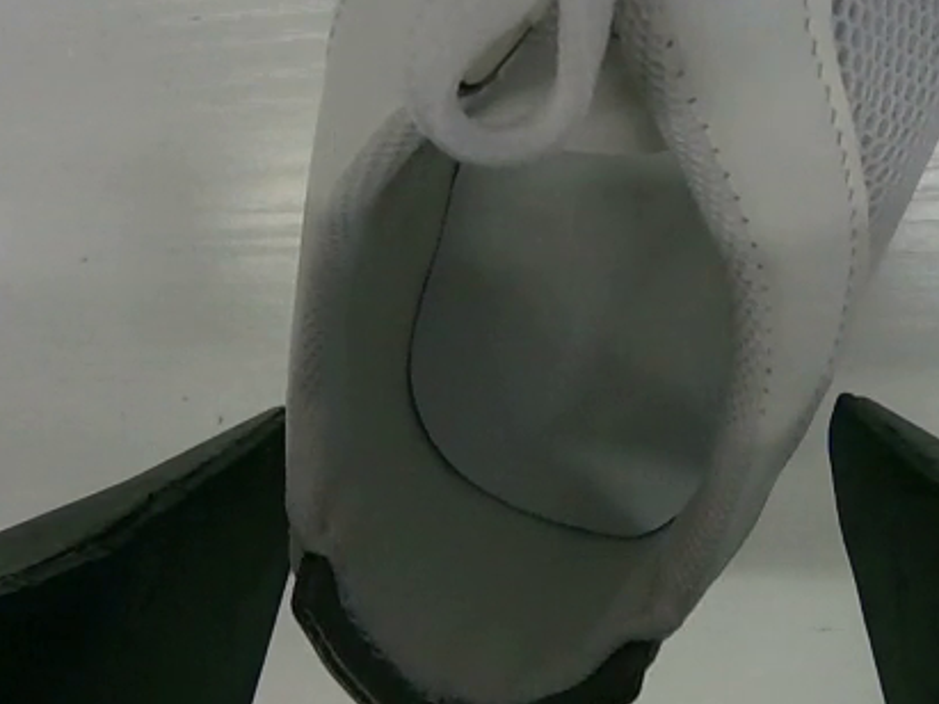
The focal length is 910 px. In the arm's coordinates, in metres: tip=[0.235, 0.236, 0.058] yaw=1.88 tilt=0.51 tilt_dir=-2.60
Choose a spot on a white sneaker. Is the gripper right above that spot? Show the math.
White sneaker: at (588, 254)
Where the gripper would land: (594, 350)
Gap right in the picture ≈ -0.001 m
Gap up in the picture ≈ 0.020 m
Picture right, in the arm's axes = (cos(yaw), sin(yaw)) = (cos(1.88), sin(1.88)) = (-0.304, 0.953)
Picture up, in the arm's axes = (-sin(yaw), cos(yaw)) = (-0.953, -0.304)
Move = gap right × picture right + gap up × picture up = -0.001 × (-0.304, 0.953) + 0.020 × (-0.953, -0.304) = (-0.019, -0.007) m
New position = tip + move = (0.235, 0.236) + (-0.019, -0.007) = (0.216, 0.229) m
Length of the move = √((-0.019)² + (-0.007)²) = 0.02025 m
Lined up (within 0.02 m)? 0.02025 ≥ 0.02, so no
